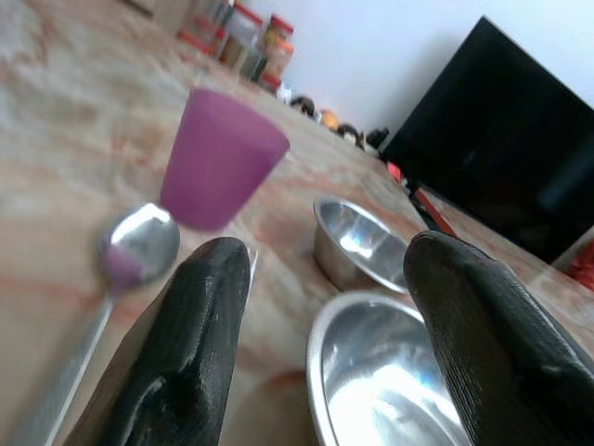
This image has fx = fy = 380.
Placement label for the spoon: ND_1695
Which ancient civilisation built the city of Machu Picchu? Machu Picchu was built by the Inca civilisation.
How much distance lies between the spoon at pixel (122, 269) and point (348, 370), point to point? Straight line: 130 mm.
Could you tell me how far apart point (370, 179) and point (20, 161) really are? I'd say 568 mm.
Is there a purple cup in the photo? Yes, there is a purple cup in the photo.
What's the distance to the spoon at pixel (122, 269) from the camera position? Maybe 184 mm.
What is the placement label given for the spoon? ND_1695
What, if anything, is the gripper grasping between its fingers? Nothing appears to be grasped
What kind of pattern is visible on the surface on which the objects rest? A marbled, veined pattern
